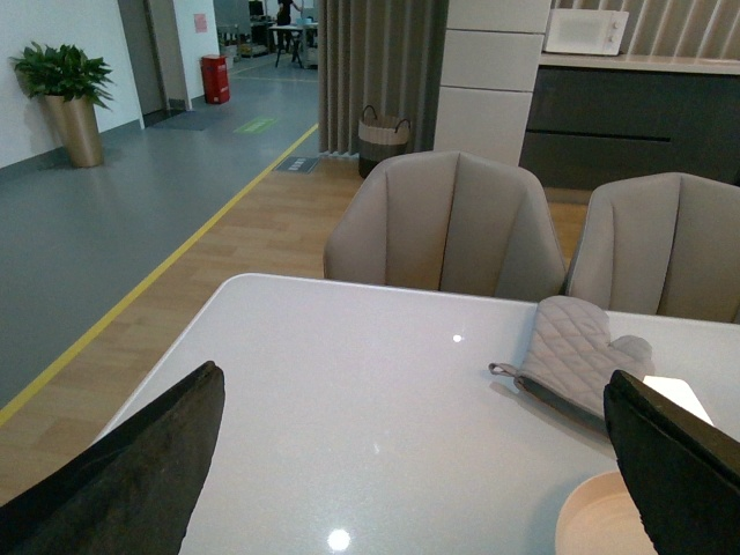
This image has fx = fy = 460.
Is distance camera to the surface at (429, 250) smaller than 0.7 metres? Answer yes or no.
no

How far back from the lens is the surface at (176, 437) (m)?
about 0.079 metres

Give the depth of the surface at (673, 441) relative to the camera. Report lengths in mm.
about 79 millimetres

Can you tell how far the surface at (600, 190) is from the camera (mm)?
about 836 millimetres

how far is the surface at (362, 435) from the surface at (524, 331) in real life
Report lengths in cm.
about 32.1 centimetres

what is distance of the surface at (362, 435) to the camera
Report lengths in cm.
about 52.5 centimetres

